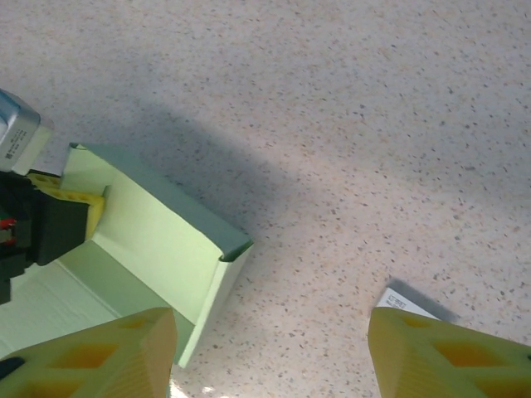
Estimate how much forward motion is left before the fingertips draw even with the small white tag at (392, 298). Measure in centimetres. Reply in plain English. In the pointing direction, the distance still to close between the jaws and the small white tag at (392, 298) is 12.6 centimetres.
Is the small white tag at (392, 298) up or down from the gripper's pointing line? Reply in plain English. For pointing at the small white tag at (392, 298), the required vertical shift in the gripper frame is down.
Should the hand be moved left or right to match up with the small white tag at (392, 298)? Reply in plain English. Relative to my fingers, the small white tag at (392, 298) is on my right.
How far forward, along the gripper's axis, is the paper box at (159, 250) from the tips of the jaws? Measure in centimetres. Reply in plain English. Along the gripper's pointing direction, the paper box at (159, 250) lies ahead of the fingertips by 16.0 centimetres.
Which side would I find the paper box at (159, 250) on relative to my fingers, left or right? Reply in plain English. To reach the paper box at (159, 250), the hand has to go left.
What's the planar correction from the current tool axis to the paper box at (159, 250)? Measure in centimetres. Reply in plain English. To center the paper box at (159, 250) on the tool axis, the gripper moves 9.3 centimetres left and 8.6 centimetres down.
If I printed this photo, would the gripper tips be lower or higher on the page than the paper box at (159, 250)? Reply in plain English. In the photo, the gripper tips appear lower than the paper box at (159, 250).
